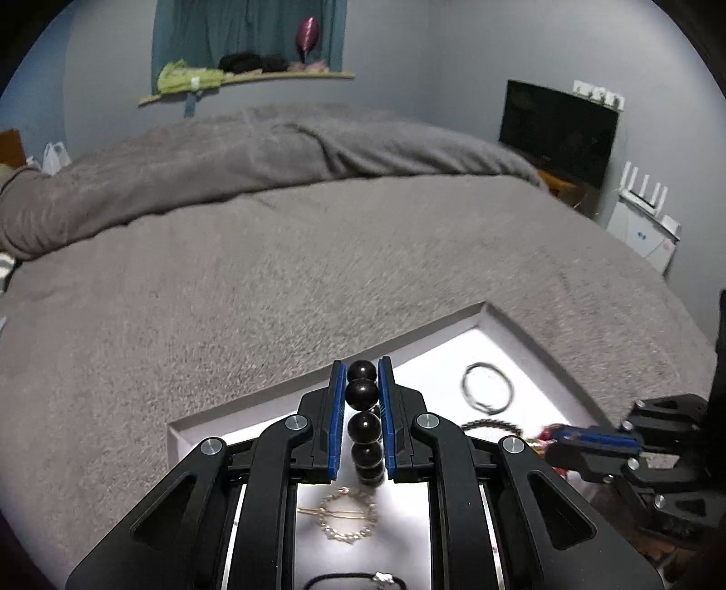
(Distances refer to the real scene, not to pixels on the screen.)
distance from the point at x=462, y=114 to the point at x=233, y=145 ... 72 inches
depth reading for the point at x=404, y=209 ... 19 inches
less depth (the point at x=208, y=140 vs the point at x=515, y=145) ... the point at x=208, y=140
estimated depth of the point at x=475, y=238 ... 16 inches
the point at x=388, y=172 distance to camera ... 24 inches
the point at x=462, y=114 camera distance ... 64 inches
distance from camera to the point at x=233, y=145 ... 20 inches
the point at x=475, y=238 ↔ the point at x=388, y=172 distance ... 12 inches
